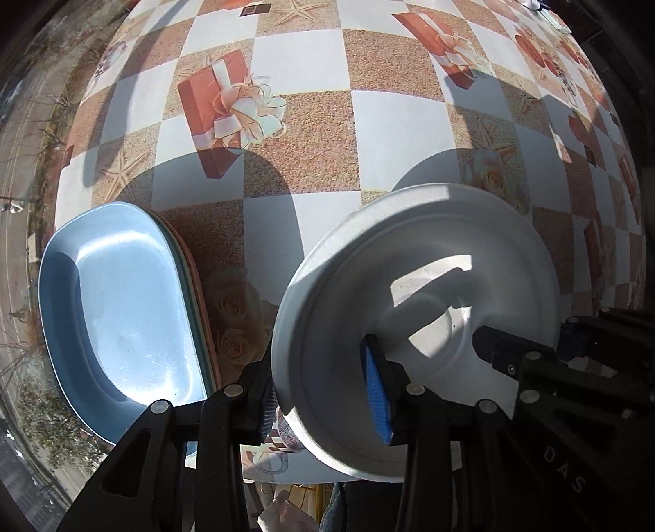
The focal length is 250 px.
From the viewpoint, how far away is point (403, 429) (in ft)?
0.202

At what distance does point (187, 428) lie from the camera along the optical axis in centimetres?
6.2

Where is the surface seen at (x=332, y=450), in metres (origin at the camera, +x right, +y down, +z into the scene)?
(0.004, 0.074, 0.091)

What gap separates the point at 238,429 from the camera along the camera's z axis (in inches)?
2.42

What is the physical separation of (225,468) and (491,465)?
2.57 inches

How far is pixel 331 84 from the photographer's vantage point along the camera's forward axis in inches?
4.66

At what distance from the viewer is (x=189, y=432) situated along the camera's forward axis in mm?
61

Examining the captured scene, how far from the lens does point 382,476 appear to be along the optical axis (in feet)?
0.276

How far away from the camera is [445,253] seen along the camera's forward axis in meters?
0.103

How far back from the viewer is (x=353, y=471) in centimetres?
8.7

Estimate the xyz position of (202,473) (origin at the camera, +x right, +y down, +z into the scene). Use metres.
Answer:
(-0.028, 0.045, 0.040)

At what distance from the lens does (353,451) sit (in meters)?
0.094

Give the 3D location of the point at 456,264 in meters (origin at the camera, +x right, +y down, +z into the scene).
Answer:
(0.061, -0.007, 0.105)

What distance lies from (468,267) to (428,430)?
0.077 meters
